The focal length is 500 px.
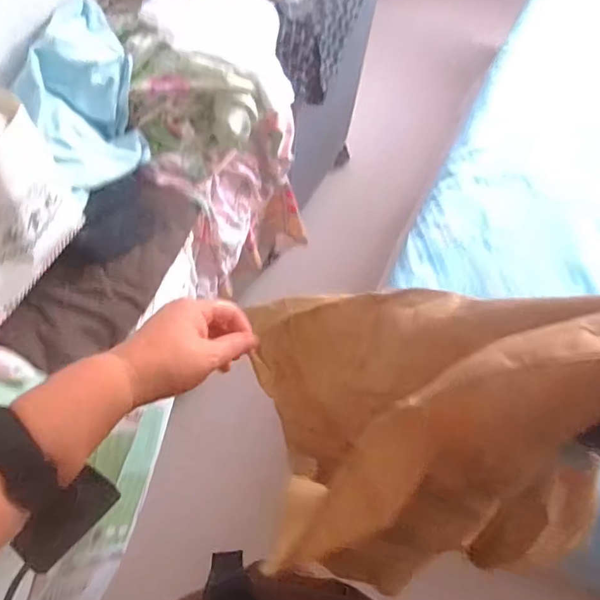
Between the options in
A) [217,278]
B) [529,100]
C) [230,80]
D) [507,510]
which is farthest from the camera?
[529,100]

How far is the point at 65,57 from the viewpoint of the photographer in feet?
2.575

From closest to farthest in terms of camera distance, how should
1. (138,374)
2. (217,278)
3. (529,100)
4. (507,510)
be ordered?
1. (138,374)
2. (507,510)
3. (217,278)
4. (529,100)

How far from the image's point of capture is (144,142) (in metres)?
0.852

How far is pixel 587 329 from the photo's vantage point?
25.6cm

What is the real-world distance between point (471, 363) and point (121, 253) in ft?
2.109

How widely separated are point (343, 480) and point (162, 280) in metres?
0.595

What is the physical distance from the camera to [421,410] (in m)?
0.267

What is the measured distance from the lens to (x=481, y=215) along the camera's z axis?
3.411ft

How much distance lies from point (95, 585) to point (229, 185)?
29.87 inches

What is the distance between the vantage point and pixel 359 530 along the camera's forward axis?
27.5 cm

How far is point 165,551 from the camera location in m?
1.326

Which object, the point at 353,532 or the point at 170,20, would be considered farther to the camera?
the point at 170,20

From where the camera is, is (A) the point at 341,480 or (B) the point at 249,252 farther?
(B) the point at 249,252

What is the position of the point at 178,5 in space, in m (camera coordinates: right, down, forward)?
(-0.205, -0.493, 0.875)

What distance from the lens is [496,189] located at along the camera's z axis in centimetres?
106.9

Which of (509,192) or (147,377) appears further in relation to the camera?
(509,192)

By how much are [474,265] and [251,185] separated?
0.460 m

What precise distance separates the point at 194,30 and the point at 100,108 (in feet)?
0.692

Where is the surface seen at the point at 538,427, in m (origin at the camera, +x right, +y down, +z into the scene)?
(0.149, 0.081, 0.318)

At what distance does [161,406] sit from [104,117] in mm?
506

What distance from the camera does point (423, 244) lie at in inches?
39.69

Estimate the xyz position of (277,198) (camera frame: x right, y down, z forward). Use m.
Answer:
(-0.058, -0.254, 1.297)
